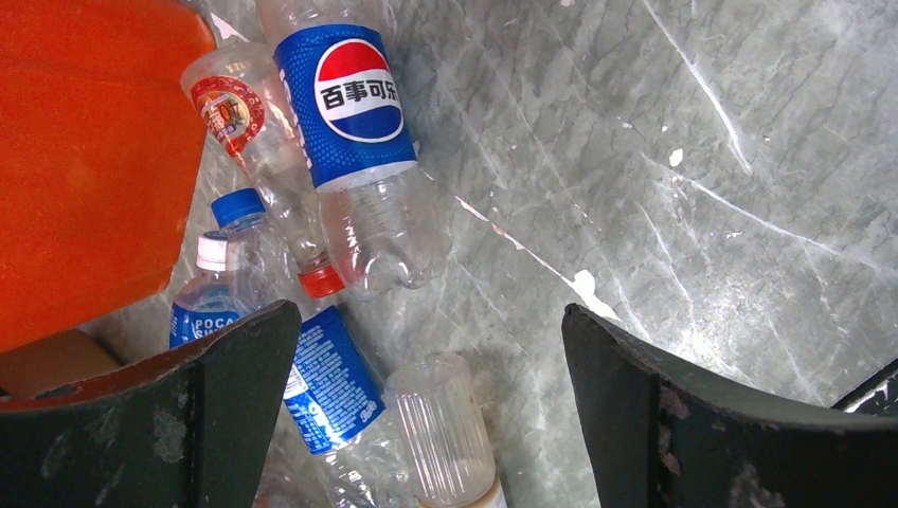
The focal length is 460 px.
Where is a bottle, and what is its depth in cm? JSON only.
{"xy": [384, 233], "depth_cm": 23.5}
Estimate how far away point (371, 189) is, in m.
0.23
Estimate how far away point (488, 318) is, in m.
0.28
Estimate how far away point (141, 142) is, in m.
0.29
